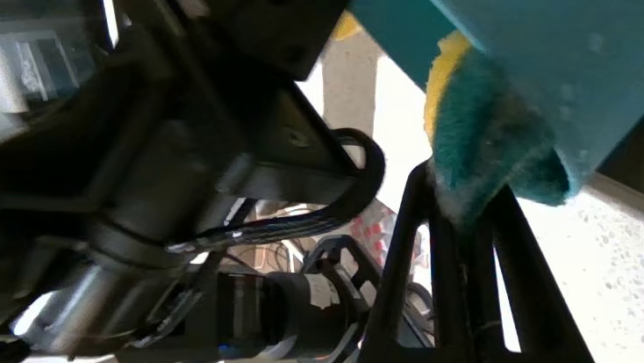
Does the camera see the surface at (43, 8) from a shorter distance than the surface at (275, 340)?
No

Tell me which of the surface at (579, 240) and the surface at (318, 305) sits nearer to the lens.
The surface at (579, 240)

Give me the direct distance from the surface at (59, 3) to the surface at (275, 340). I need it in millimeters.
873 millimeters

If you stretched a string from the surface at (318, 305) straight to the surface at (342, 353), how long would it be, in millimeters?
61 millimeters

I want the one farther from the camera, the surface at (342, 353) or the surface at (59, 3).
The surface at (59, 3)

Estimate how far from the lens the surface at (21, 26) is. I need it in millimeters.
1108 millimeters

